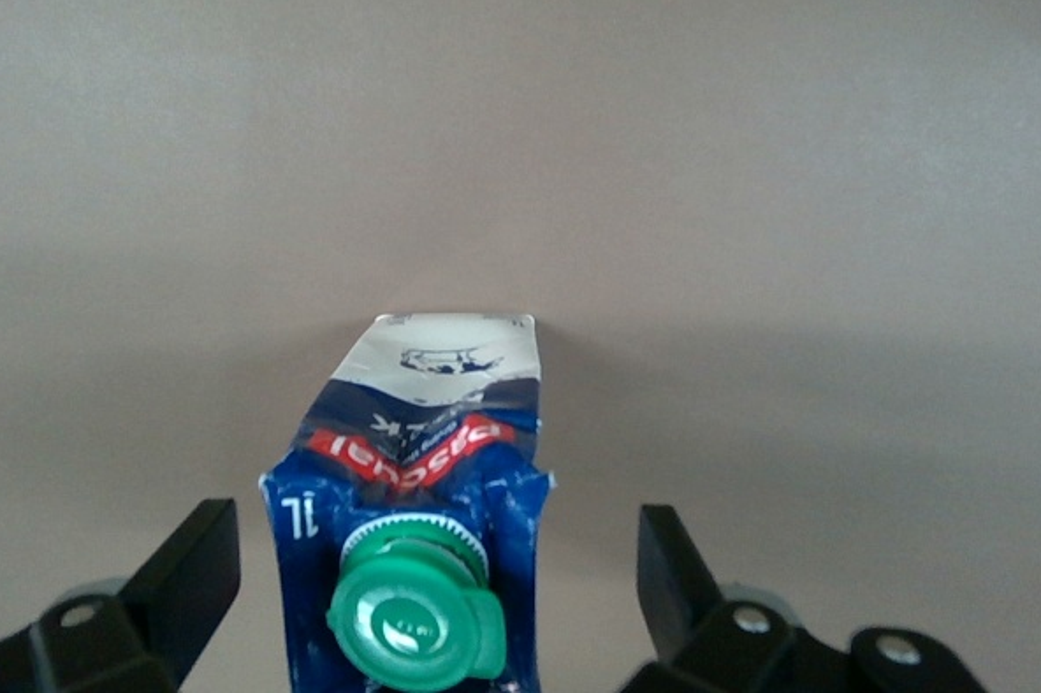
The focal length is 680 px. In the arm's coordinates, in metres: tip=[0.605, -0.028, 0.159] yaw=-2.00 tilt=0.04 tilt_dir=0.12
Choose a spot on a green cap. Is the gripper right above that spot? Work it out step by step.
Green cap: at (417, 621)
Going straight down, the gripper lands at: (445, 521)
Offset right in the image ≈ -0.003 m
Offset up in the image ≈ -0.006 m
Image right, in the arm's axes = (cos(yaw), sin(yaw)) = (cos(-2.00), sin(-2.00)) = (-0.416, -0.909)
Image up, in the arm's axes = (-sin(yaw), cos(yaw)) = (0.909, -0.416)
Move = offset right × image right + offset up × image up = -0.003 × (-0.416, -0.909) + (-0.006) × (0.909, -0.416) = (-0.004, 0.005) m
Target = tip + move = (0.605, -0.028) + (-0.004, 0.005) = (0.601, -0.023) m
Length of the move = √((-0.004)² + 0.005²) = 0.006 m
Lined up (within 0.02 m)? 0.006 < 0.02, so yes
